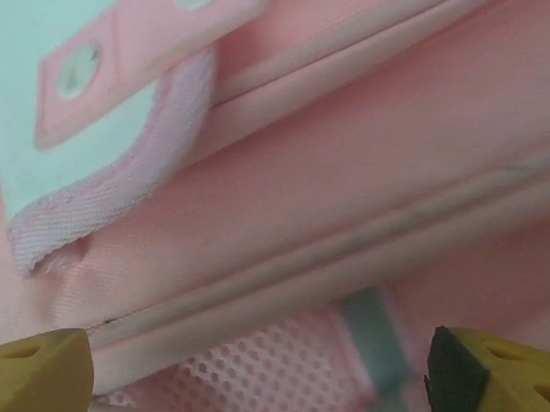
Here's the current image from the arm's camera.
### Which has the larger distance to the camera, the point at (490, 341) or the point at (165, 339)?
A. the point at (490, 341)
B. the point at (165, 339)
B

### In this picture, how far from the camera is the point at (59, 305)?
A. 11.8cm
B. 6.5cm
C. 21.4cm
A

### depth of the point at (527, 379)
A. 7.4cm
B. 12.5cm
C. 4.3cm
A

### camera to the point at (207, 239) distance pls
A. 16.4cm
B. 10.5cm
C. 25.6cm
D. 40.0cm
B

